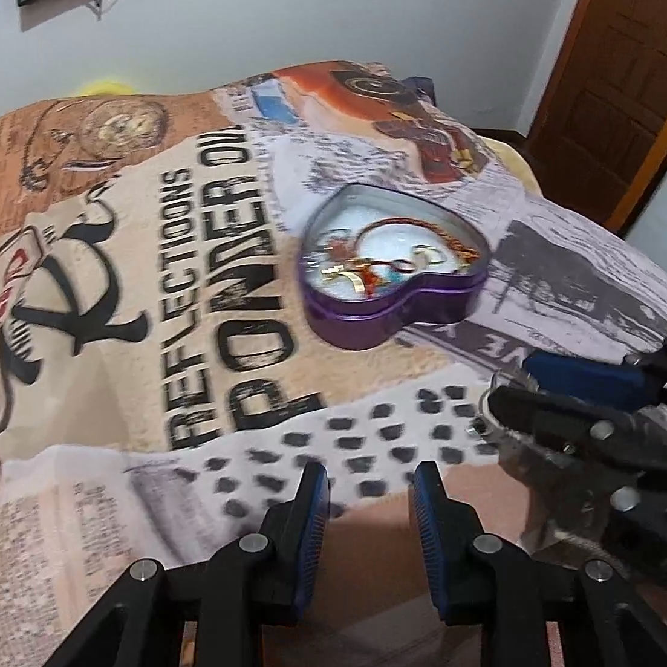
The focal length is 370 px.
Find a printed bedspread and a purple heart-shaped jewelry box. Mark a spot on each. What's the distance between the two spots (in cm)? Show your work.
Printed bedspread: at (128, 327), depth ≈ 16.3 cm
Purple heart-shaped jewelry box: at (353, 322), depth ≈ 16.6 cm
Gap in the image plane ≈ 12.0 cm
Depth gap = 16.6 - 16.3 = 0.3 cm
Total distance = √(gap in the image plane² + depth gap²) = √(12.0² + 0.3²) = 12.0 cm
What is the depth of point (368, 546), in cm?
12.2
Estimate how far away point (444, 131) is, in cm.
37.4
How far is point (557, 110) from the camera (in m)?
1.420
